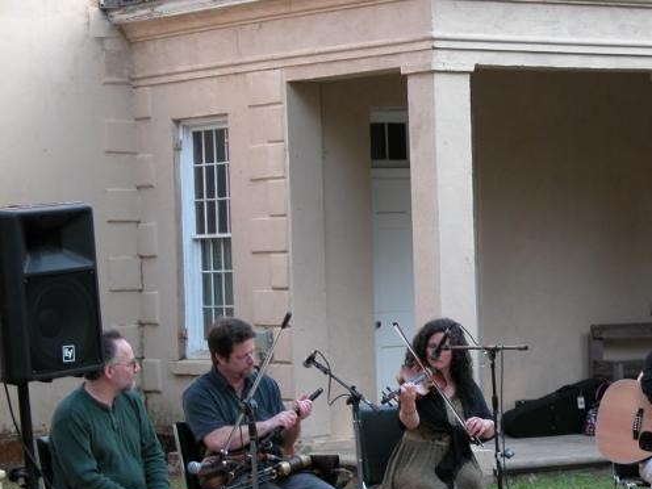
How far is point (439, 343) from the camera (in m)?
11.34
